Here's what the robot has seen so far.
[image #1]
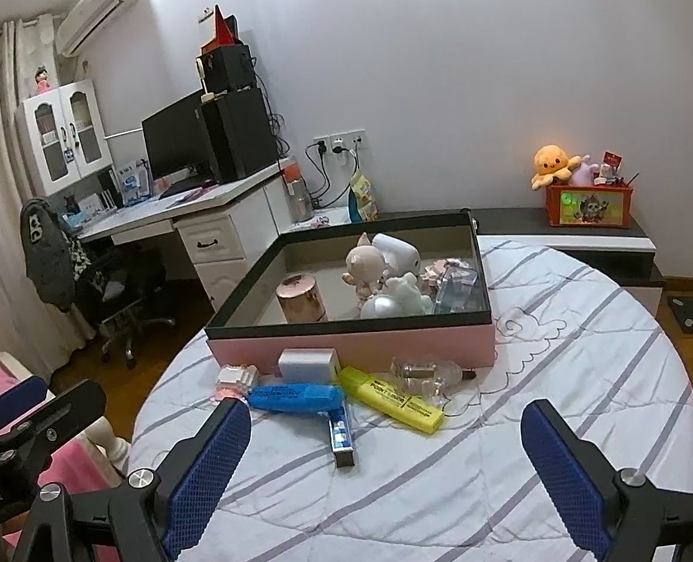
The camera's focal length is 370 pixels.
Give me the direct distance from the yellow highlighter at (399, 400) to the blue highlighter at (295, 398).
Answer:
8.4 cm
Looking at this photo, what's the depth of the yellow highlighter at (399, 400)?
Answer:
27.5 cm
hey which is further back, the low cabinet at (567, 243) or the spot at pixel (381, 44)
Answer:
the spot at pixel (381, 44)
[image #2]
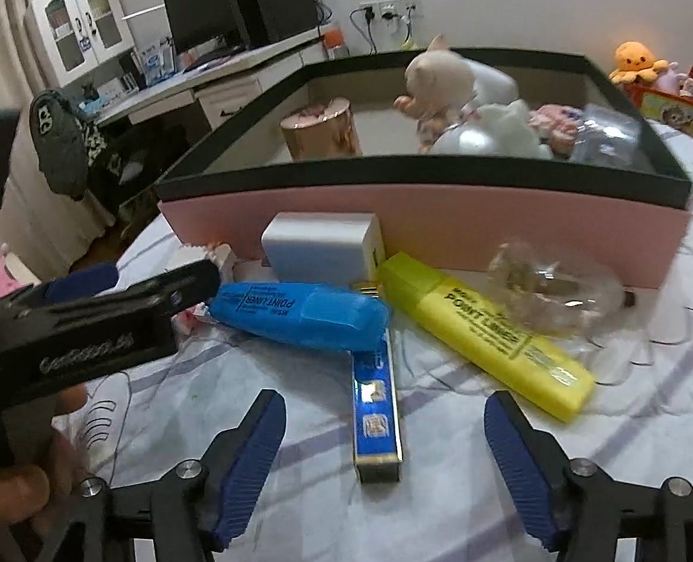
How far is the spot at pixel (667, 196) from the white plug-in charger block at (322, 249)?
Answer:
14.4 cm
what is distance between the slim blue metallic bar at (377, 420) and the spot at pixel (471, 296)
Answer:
6.3 cm
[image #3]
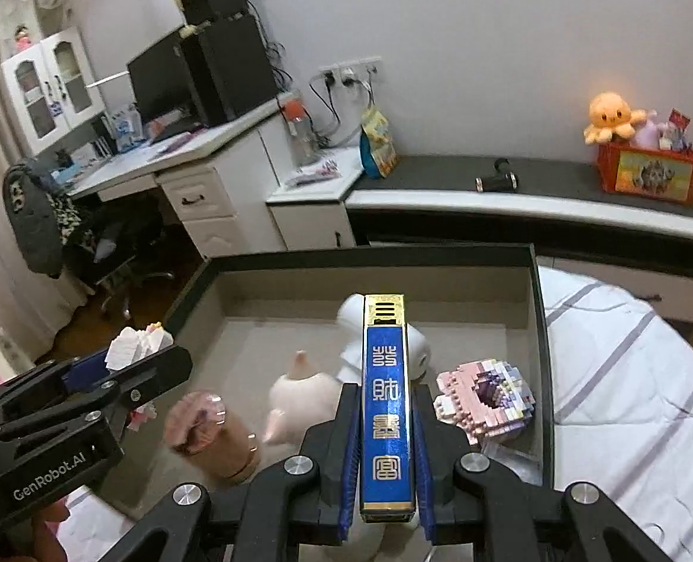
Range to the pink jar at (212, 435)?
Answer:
18.2 cm
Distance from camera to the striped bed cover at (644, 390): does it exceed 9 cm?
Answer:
yes
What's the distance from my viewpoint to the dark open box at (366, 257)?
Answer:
27.5 cm
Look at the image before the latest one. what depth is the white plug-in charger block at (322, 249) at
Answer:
15.1 cm
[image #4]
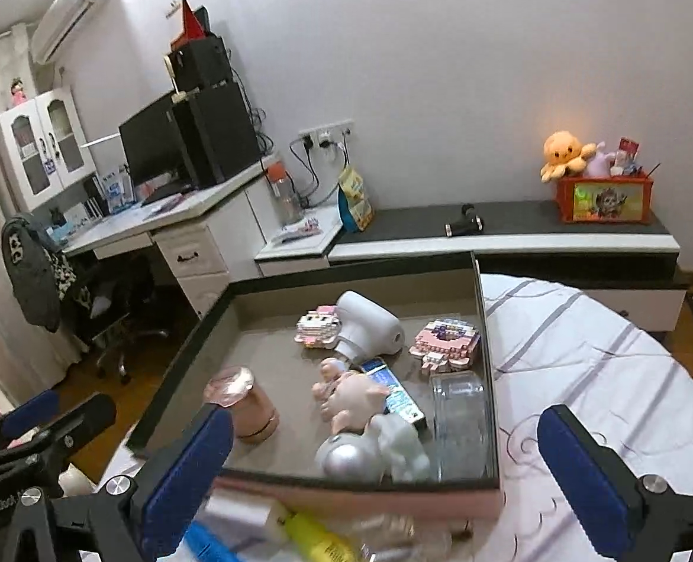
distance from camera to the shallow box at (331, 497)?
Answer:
18.1 cm
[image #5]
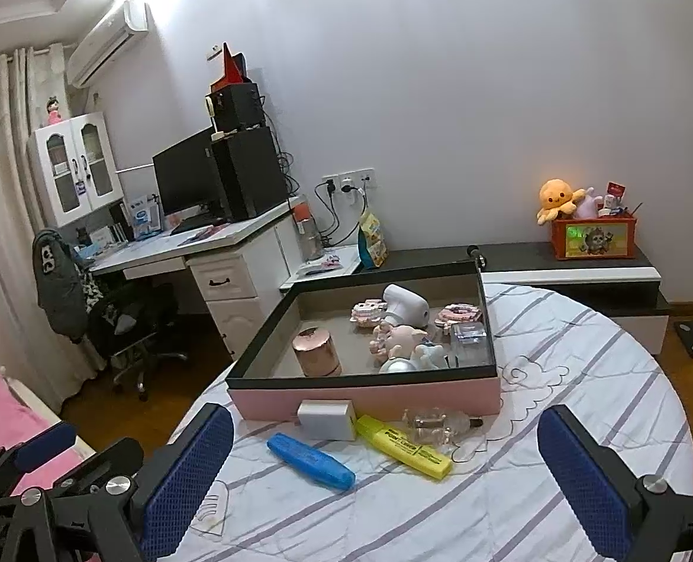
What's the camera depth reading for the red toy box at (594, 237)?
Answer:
108.1 cm
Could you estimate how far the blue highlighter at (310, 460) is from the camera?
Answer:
29.4 cm
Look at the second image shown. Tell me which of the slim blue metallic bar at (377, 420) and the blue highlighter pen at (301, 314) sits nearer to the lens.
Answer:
the slim blue metallic bar
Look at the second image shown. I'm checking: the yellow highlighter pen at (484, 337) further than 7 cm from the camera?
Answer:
yes
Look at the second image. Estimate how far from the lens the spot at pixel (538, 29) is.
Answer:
89.7 cm
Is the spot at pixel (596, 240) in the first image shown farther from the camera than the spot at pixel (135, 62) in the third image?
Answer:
no
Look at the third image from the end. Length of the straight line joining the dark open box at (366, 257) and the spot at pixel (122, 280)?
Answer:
191.9 cm
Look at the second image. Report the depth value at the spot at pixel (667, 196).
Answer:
9.8 cm
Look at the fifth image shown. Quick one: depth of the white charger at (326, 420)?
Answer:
31.9 cm
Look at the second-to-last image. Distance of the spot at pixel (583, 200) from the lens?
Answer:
95.3 cm
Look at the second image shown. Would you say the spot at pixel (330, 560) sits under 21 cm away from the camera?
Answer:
yes
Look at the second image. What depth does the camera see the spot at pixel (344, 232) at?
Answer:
14.7 cm
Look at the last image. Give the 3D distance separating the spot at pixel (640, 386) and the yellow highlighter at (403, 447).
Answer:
24.1 cm
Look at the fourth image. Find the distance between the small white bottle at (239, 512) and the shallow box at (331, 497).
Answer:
6.6 cm
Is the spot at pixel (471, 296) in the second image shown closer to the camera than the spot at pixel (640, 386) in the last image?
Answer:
yes
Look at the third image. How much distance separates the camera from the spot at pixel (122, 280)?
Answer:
173.5 cm
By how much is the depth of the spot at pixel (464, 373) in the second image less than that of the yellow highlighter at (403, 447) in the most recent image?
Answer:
15.8 cm
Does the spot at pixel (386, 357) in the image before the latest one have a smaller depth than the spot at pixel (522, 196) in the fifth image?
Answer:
yes
